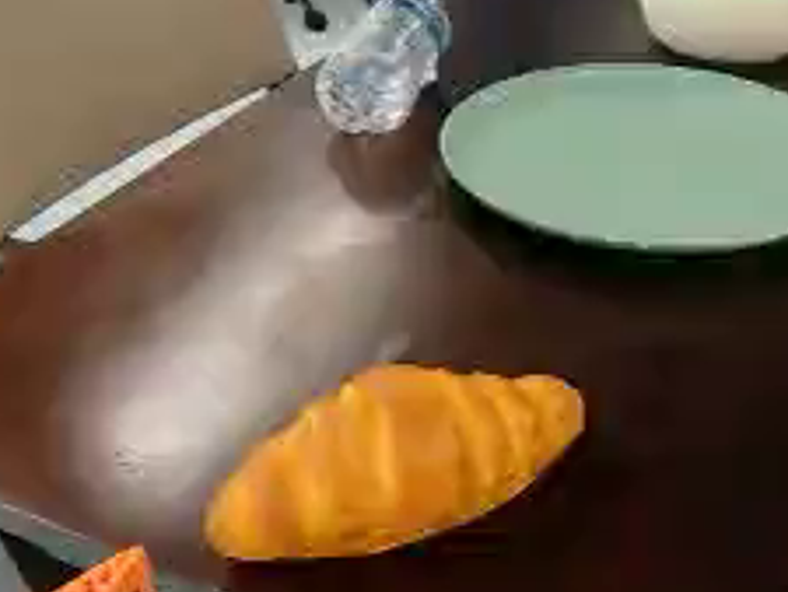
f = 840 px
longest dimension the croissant roughly 13.9 cm
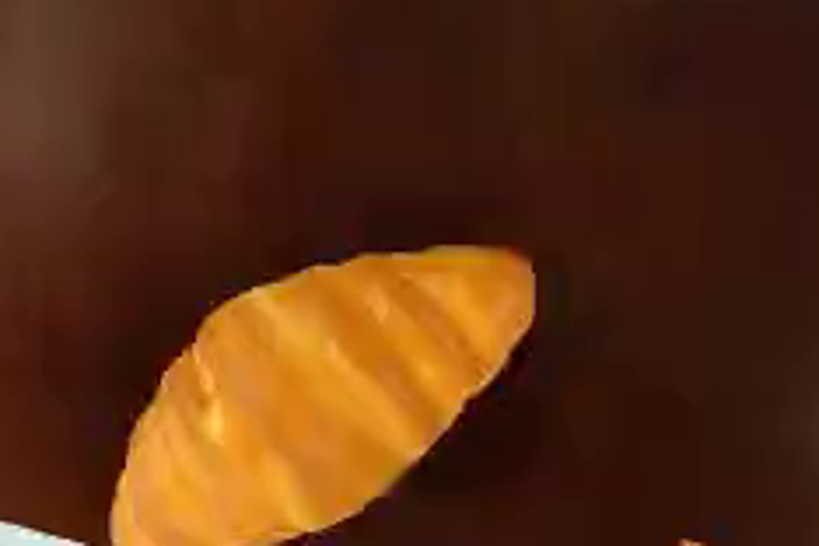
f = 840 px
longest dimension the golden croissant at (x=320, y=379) roughly 11.6 cm
